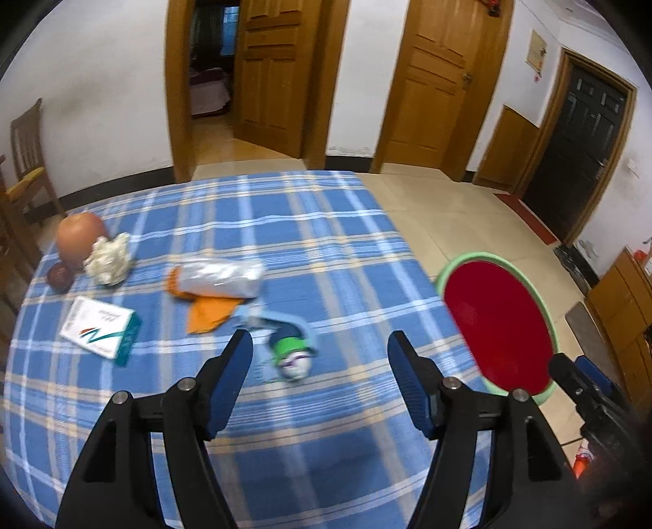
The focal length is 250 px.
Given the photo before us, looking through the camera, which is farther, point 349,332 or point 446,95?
point 446,95

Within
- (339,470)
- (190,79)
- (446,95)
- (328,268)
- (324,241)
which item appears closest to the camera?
(339,470)

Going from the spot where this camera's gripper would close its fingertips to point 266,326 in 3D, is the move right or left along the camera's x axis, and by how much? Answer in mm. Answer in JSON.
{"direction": "left", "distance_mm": 46}

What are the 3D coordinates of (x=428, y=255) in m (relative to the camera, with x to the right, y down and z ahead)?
(0.527, -0.069, 1.177)

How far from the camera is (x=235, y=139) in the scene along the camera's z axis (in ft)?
6.395

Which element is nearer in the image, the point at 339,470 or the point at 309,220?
the point at 339,470

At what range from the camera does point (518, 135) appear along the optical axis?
163.1 centimetres

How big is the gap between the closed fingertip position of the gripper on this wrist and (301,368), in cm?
4.8

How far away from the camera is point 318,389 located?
0.174m

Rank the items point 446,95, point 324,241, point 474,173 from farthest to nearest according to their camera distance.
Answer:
1. point 474,173
2. point 446,95
3. point 324,241

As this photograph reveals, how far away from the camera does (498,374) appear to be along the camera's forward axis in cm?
35.9

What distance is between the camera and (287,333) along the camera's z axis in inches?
7.30

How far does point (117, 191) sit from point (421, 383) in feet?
6.207

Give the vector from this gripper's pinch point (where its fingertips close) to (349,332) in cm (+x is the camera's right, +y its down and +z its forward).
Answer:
(2.3, 1.9, 8.0)

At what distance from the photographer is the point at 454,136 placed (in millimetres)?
1793

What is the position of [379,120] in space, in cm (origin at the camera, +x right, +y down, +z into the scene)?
(37.0, -98.6, 141.3)

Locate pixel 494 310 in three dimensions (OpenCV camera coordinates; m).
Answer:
(0.313, 0.075, 0.377)

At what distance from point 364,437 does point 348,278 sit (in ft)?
0.498

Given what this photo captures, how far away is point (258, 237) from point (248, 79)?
78.20 inches

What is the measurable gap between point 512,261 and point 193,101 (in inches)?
142.19

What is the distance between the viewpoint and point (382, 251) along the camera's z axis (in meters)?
0.284

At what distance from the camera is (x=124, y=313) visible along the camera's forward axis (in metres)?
0.165

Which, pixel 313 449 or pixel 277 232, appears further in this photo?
pixel 277 232

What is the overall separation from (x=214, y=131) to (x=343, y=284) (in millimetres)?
2609

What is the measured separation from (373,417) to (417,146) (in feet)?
7.186

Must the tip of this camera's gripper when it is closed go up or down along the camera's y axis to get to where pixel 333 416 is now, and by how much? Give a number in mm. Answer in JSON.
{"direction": "down", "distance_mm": 73}

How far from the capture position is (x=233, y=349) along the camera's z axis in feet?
0.312
